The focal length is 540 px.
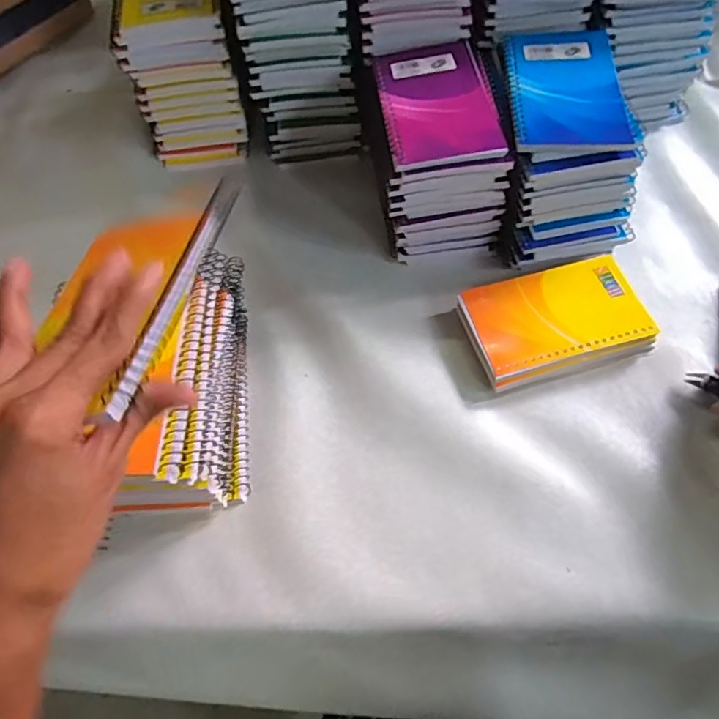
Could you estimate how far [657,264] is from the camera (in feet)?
1.545

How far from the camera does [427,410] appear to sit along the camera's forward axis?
0.409 metres

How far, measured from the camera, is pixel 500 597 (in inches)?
13.69

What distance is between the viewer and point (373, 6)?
43.6 cm

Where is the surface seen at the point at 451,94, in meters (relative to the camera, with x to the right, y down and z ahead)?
(0.072, -0.208, 0.425)

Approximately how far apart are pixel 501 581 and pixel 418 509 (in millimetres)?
70

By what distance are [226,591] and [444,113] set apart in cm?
37.6

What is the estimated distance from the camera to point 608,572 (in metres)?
0.348

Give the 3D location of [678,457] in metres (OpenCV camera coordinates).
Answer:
(0.226, 0.070, 0.384)

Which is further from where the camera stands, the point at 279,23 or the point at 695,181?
the point at 695,181

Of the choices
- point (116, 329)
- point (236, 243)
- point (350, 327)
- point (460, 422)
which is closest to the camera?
point (116, 329)

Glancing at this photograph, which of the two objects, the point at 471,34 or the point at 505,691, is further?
the point at 471,34

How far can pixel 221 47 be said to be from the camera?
1.523 feet

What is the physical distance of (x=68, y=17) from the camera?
2.248 feet

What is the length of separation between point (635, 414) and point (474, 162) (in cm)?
22.1

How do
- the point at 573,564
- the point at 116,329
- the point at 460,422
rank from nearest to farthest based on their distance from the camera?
the point at 116,329 < the point at 573,564 < the point at 460,422

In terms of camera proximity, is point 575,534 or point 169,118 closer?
point 575,534

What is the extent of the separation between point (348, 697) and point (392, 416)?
0.199m

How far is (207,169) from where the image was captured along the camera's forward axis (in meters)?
0.548

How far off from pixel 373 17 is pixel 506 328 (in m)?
0.275

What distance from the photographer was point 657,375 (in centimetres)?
41.7

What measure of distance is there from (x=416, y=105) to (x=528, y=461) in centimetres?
28.0

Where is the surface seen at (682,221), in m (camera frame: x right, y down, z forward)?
(0.293, -0.125, 0.491)
